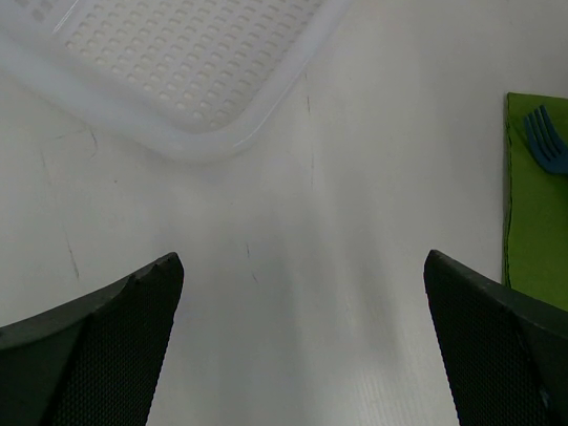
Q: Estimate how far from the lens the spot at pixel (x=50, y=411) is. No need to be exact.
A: 0.08 m.
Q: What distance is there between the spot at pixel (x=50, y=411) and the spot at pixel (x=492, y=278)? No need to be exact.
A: 0.26 m.
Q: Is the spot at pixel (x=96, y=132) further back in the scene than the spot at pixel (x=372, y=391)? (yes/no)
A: Yes.
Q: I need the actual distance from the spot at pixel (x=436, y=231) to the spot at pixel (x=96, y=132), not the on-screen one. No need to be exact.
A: 0.26 m.
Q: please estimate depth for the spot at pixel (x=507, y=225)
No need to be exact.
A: 0.27 m.
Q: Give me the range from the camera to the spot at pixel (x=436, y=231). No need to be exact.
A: 0.27 m.
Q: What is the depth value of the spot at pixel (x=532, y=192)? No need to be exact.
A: 0.27 m.
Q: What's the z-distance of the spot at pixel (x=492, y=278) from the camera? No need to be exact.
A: 0.26 m.
